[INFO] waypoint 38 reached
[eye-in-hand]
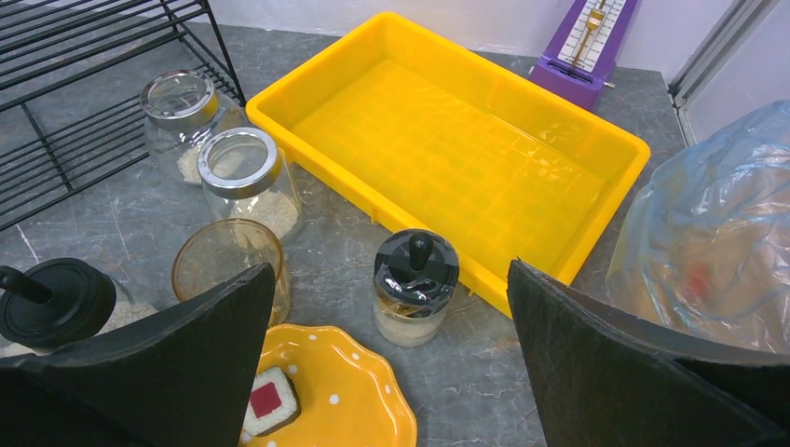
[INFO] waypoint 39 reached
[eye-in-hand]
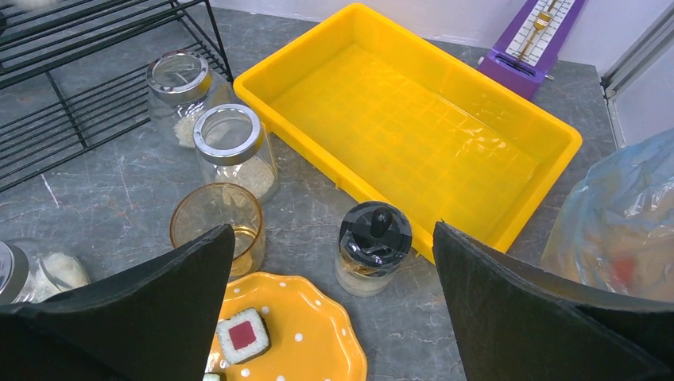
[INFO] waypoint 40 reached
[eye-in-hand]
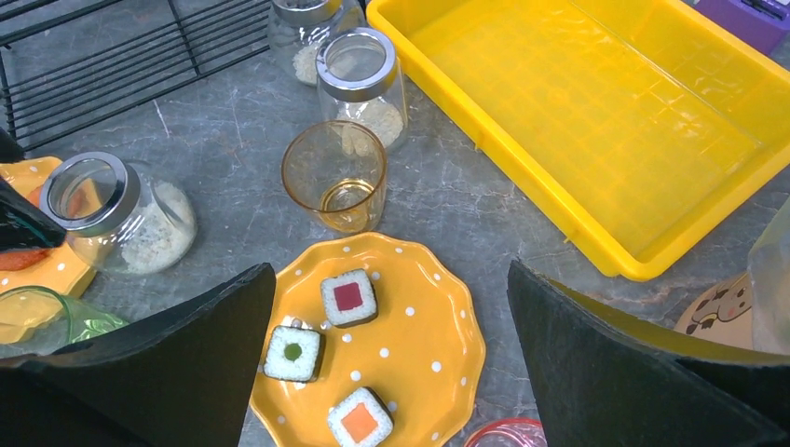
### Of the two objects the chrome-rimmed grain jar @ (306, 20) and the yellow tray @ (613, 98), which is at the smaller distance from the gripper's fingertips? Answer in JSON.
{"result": "chrome-rimmed grain jar"}

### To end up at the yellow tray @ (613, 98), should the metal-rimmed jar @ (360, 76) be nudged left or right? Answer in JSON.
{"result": "right"}

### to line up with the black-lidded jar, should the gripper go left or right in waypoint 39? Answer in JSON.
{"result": "right"}

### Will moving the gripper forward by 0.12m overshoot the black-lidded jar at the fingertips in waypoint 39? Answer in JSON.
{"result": true}

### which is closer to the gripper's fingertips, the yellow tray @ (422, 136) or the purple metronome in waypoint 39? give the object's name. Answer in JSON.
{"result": "yellow tray"}

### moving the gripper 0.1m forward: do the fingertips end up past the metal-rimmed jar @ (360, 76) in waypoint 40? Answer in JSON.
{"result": false}

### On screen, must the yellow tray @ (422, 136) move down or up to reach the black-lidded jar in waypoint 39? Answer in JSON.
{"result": "down"}

